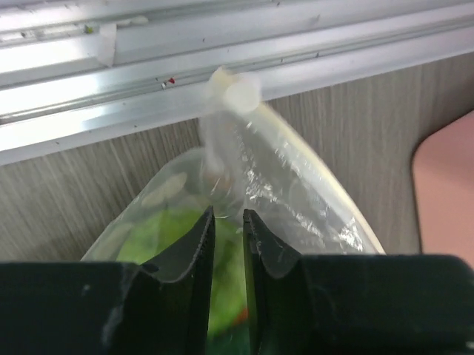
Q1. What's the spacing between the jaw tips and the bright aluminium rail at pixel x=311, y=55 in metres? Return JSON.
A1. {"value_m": 0.120}

